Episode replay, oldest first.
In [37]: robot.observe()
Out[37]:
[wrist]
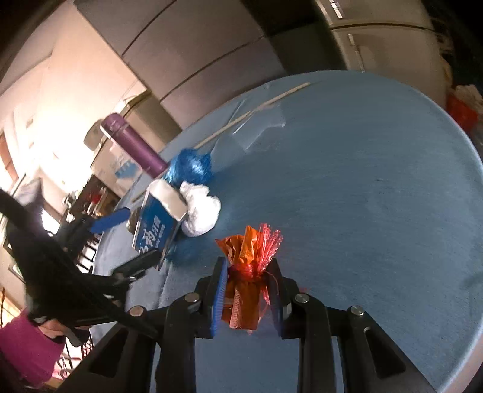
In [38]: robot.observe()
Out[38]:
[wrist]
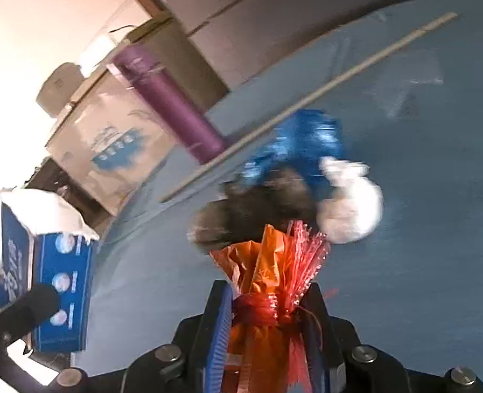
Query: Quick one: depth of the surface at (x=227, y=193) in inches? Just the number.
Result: 12.7
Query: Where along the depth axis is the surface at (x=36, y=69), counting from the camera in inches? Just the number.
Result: 86.6
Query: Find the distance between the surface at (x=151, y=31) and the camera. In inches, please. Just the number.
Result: 42.7
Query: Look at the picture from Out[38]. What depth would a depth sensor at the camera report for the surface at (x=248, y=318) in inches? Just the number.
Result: 4.5
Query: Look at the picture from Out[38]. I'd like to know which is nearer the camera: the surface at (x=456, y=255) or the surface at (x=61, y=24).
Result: surface at (x=456, y=255)
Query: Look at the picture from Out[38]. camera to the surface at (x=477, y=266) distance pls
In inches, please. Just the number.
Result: 6.6
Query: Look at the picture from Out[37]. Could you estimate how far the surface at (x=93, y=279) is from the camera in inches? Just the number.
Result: 4.6
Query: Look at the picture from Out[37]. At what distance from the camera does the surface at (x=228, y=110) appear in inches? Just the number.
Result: 20.1
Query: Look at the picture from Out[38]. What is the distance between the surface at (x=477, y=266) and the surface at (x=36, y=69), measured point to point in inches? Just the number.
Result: 116.3
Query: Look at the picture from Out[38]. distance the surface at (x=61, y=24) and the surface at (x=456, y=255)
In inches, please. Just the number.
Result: 96.6
